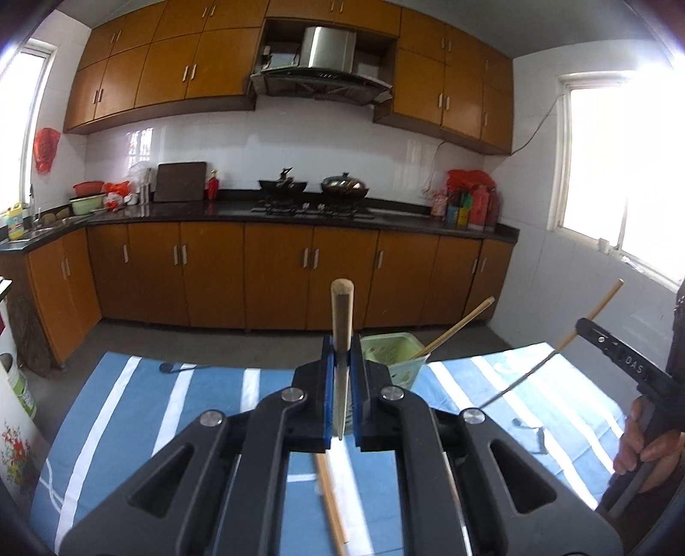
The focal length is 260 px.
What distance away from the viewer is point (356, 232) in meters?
1.47

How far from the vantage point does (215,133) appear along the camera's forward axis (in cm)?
154.9

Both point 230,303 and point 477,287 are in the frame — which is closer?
point 230,303

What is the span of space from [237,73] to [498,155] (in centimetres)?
212.6

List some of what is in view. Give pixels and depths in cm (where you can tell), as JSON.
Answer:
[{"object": "blue striped tablecloth", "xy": [171, 410], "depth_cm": 32.7}, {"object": "wooden chopstick", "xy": [341, 316], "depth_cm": 9.9}, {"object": "green perforated utensil holder", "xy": [392, 352], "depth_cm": 39.0}, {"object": "window", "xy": [620, 162]}]

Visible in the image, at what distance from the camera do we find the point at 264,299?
1.51 metres

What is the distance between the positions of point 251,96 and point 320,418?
185.0cm

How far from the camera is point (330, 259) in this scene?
149.5 cm

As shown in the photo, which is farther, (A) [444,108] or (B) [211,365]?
(A) [444,108]

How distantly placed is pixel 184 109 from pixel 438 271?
2.10 metres

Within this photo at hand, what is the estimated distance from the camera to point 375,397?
8.0cm

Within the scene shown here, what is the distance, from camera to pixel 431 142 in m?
1.89

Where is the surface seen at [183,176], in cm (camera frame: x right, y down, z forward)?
(-114.9, -74.4, 155.4)

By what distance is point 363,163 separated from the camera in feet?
6.11

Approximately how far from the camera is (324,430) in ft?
0.22

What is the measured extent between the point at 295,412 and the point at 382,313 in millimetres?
1675

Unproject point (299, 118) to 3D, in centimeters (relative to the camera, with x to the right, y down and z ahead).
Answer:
(-31.3, -117.5, 164.4)
